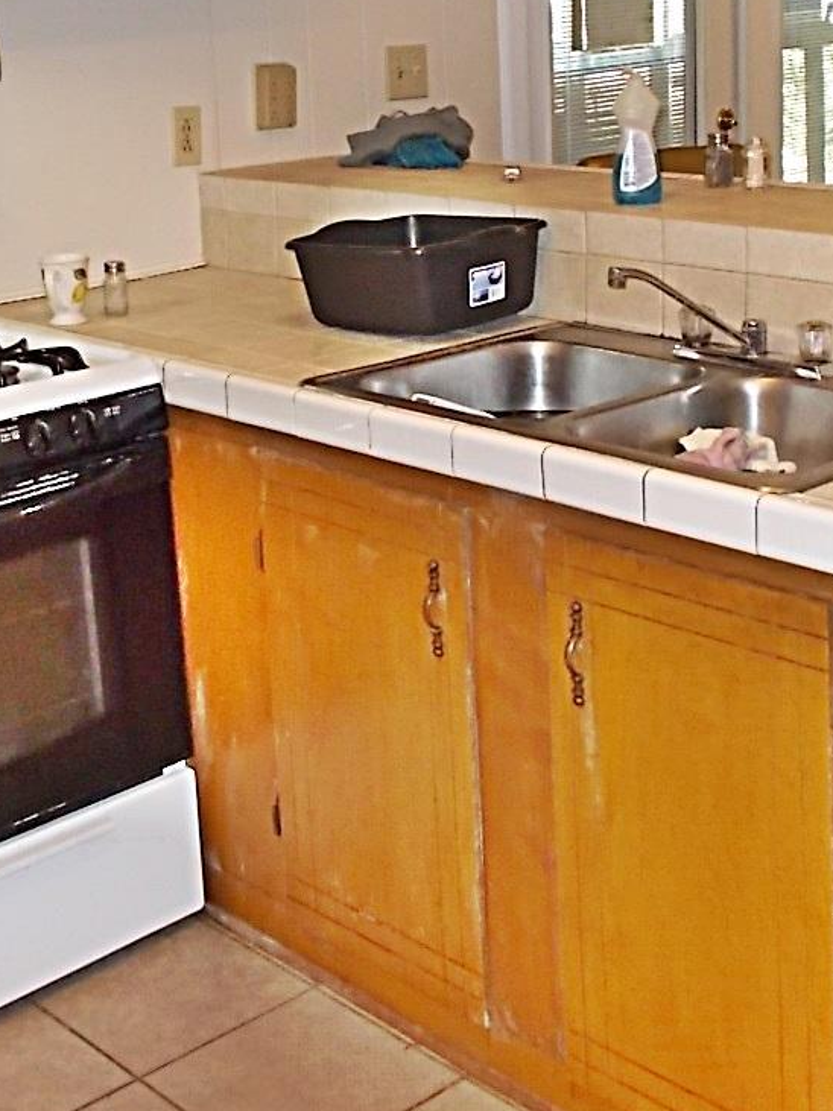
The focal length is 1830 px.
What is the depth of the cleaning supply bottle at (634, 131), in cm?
291.2
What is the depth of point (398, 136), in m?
3.552
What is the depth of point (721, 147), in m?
3.049
